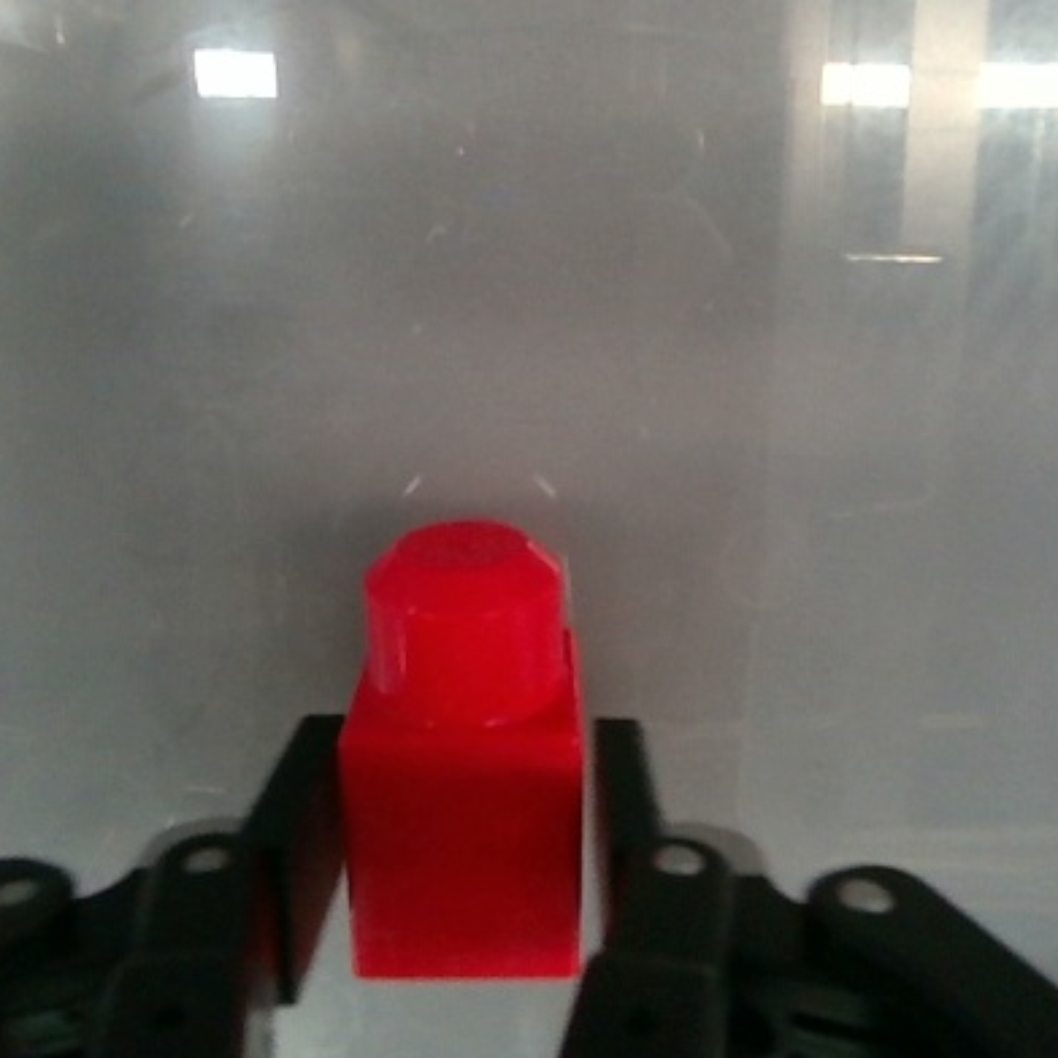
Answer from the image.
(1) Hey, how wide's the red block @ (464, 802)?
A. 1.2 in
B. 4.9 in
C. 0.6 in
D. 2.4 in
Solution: A. 1.2 in
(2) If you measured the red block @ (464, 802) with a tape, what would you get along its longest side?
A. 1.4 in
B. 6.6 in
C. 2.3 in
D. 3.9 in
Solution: C. 2.3 in
